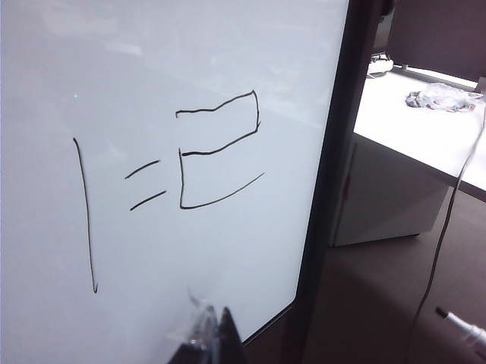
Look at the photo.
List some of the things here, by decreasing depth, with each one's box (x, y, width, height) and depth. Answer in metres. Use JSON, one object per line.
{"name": "white device", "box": [368, 58, 25, 17], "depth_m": 1.373}
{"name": "clear plastic bag", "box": [406, 83, 77, 29], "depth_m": 1.129}
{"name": "whiteboard", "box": [2, 0, 345, 364], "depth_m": 0.247}

